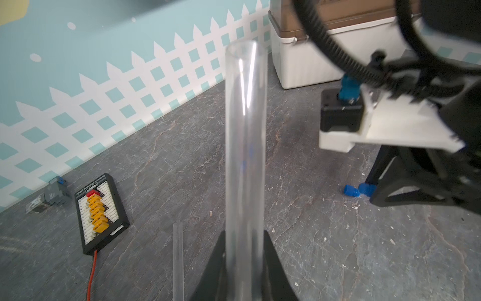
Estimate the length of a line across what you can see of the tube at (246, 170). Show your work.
Real size ≈ 1.5 cm
Opposite edges: (226, 170), (264, 171)
Apparent size = sqrt((264 - 226)^2 + (171 - 170)^2) = 38 px
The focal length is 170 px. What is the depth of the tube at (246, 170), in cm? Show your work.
Distance from the camera = focal length * real size / apparent size = 170 * 1.5 / 38 = 6.7 cm
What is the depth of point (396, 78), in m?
0.123
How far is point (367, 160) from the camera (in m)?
0.313
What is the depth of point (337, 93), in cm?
14.5
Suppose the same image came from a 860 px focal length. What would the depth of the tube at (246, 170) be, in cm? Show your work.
Distance from the camera = focal length * real size / apparent size = 860 * 1.5 / 38 = 33.9 cm
